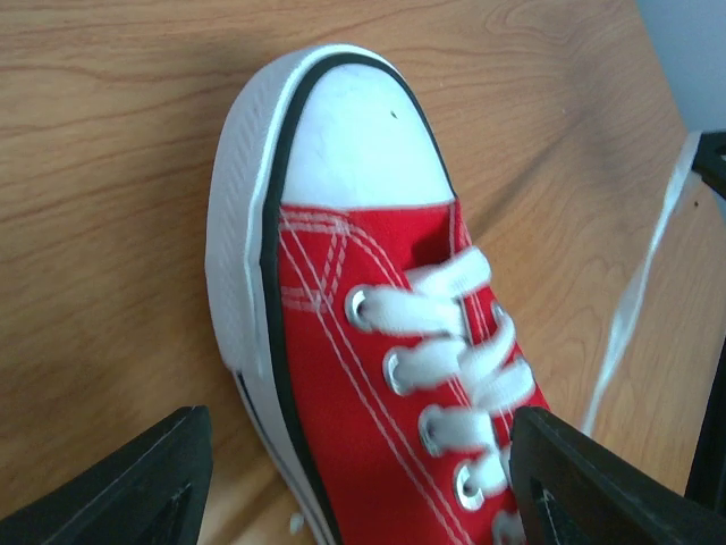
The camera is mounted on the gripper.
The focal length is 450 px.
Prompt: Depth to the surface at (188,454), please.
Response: 9.2 centimetres.

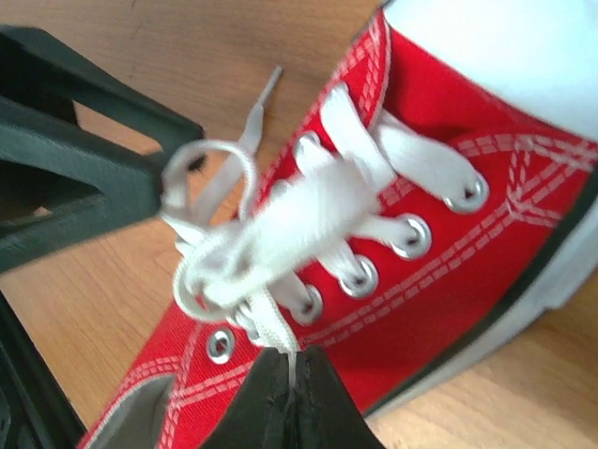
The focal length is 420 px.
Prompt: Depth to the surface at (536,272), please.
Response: 9.8 centimetres.

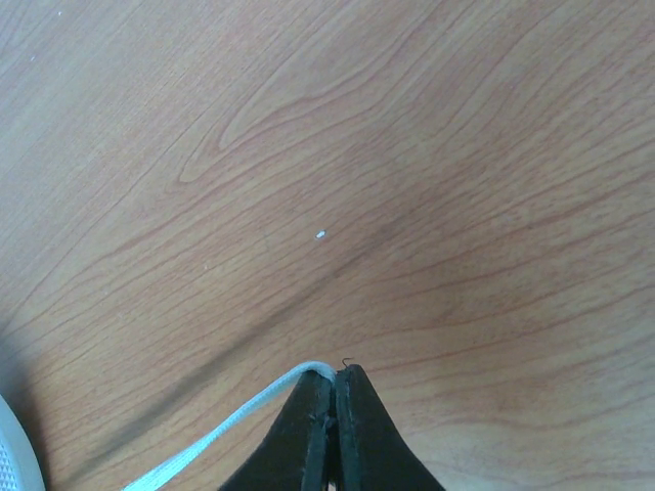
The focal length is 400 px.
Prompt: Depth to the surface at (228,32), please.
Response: 18.9 centimetres.

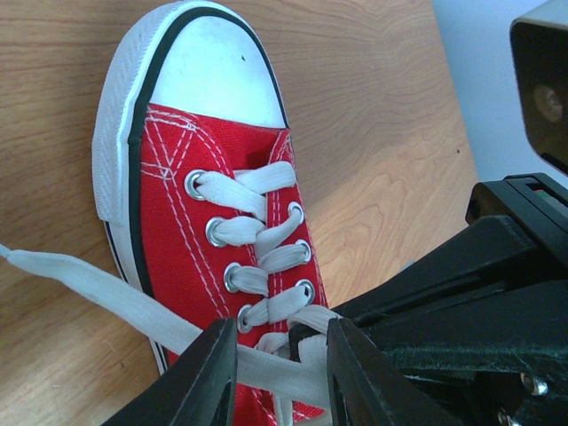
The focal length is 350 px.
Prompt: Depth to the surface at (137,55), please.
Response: 11.1 centimetres.

